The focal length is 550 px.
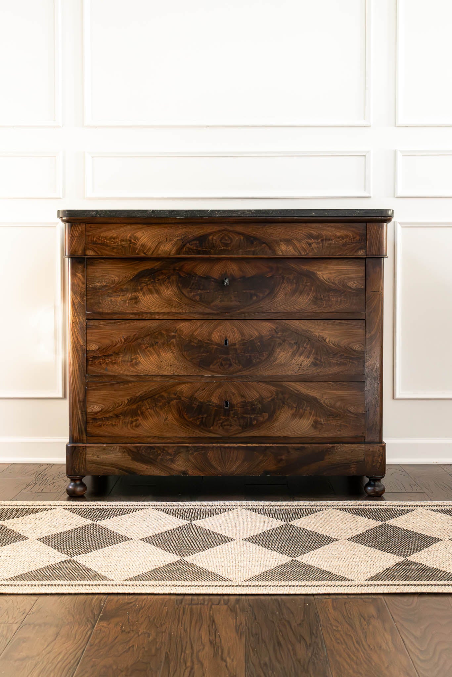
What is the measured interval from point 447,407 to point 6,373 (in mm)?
1773

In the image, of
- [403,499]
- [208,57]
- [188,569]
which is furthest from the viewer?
[208,57]

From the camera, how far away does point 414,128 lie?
7.09 ft

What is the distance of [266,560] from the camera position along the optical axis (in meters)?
1.29

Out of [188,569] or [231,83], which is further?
[231,83]

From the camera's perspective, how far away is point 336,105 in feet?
7.06

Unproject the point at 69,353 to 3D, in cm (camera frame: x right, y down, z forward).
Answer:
(-49, 5, 174)

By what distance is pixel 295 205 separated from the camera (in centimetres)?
217

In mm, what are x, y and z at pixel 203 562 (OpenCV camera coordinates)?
(-53, 523, 1283)

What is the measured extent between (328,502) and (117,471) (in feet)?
2.17

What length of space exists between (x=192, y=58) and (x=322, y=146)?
61cm

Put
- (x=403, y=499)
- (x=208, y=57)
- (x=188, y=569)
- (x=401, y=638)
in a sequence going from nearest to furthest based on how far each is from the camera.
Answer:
1. (x=401, y=638)
2. (x=188, y=569)
3. (x=403, y=499)
4. (x=208, y=57)

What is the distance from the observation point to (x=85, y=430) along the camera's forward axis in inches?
68.4

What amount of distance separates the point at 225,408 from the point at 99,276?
1.87 ft

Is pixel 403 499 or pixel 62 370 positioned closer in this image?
pixel 403 499

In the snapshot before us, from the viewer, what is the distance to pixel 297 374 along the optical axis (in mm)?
1726

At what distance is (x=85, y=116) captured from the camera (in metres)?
2.15

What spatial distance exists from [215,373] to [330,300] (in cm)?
43

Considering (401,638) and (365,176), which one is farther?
(365,176)

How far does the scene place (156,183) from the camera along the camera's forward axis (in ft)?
7.12

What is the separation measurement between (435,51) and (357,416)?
1470 mm

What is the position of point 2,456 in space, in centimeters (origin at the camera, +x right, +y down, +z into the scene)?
(-90, 47, 221)

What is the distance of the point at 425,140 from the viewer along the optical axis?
7.10 ft
